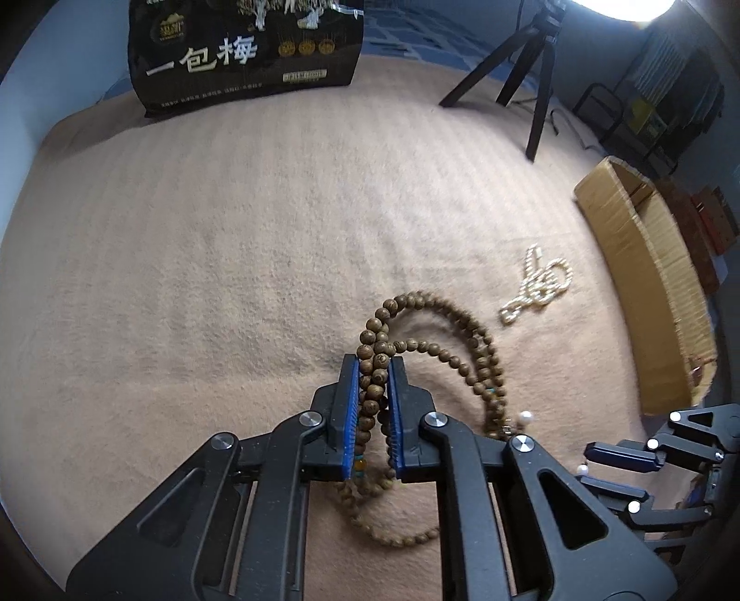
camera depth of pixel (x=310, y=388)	133 mm
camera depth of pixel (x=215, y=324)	136 mm
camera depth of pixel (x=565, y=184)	262 mm
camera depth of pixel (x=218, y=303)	141 mm
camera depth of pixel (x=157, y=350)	122 mm
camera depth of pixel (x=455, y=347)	154 mm
